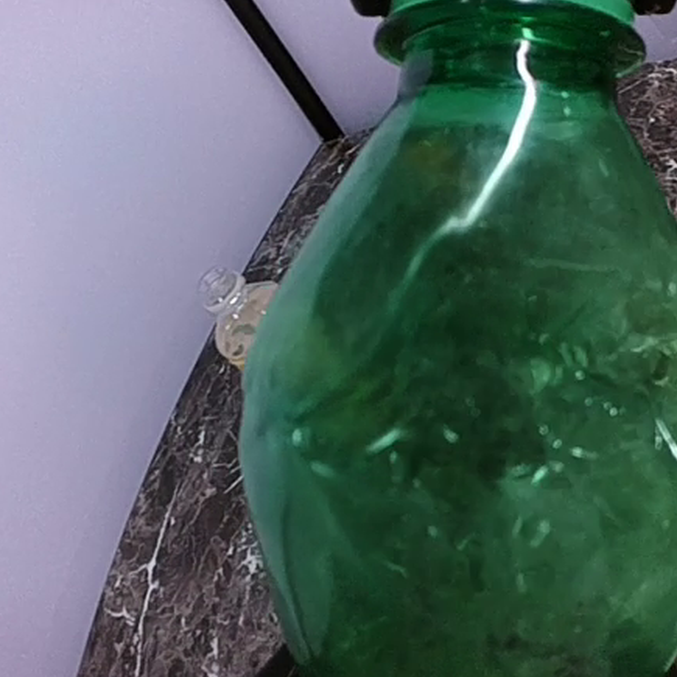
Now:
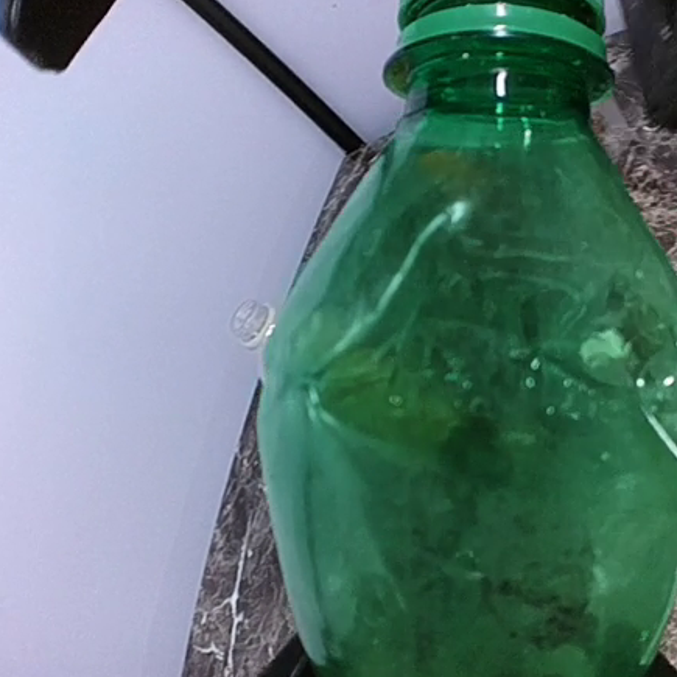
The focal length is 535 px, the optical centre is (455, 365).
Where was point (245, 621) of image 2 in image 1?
[160, 589]
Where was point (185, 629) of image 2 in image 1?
[97, 592]
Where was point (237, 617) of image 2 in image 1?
[152, 584]
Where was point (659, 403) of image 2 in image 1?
moved
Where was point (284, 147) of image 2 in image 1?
[264, 123]
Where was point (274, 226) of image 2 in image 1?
[241, 200]
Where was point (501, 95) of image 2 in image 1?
moved
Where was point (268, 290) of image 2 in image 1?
[225, 263]
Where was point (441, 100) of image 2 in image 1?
moved
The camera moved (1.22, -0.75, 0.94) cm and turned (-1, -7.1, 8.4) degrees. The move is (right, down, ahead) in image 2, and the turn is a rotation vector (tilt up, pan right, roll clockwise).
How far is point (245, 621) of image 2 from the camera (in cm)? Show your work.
In image 1: (160, 589)
Lens distortion: too large to triangulate
Estimated depth ≈ 49.6 cm
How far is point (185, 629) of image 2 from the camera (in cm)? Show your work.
In image 1: (97, 592)
Lens distortion: too large to triangulate
Estimated depth ≈ 56.9 cm
